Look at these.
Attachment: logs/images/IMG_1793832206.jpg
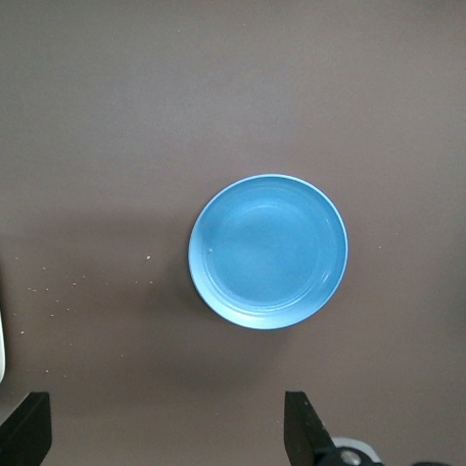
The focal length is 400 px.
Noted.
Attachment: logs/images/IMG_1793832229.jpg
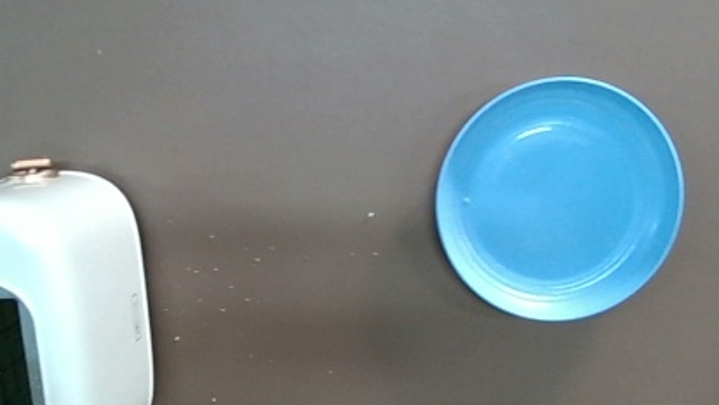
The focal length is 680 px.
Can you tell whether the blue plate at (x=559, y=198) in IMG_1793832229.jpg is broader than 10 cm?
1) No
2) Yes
2
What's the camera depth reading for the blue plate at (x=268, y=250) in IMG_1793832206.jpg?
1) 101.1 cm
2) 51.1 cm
2
